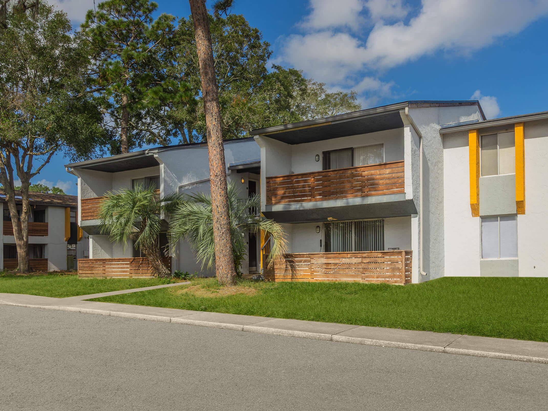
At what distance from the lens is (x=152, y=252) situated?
20.6 meters

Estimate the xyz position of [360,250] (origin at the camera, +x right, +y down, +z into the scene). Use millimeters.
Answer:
(3421, 1761, 19313)

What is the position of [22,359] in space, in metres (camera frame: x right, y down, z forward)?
(-3.63, 2.22, 7.09)

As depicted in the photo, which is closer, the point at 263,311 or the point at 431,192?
the point at 263,311

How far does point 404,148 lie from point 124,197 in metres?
11.2

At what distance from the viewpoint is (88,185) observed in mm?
26249

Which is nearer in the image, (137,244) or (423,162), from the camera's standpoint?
(423,162)

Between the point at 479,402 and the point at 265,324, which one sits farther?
the point at 265,324

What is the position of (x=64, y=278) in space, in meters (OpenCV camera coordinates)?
(-10.14, 3.52, 23.84)

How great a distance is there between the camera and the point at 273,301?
1291 cm

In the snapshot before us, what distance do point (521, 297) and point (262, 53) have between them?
98.4ft

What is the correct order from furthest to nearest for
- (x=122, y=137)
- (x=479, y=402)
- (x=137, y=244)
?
1. (x=122, y=137)
2. (x=137, y=244)
3. (x=479, y=402)

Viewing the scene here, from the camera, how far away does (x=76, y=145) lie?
28.0 metres

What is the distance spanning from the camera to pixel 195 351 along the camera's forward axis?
7.64 meters

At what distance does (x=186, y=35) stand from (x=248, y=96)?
6467 mm

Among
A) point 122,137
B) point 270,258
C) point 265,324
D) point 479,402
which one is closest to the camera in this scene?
point 479,402

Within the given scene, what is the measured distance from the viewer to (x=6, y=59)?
26.5 metres

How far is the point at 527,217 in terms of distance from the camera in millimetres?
16749

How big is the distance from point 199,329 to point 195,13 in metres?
10.1

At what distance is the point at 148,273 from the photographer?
21192 millimetres

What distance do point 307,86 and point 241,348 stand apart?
119 ft

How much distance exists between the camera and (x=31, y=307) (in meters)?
13.2

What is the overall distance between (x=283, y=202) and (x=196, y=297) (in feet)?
20.7
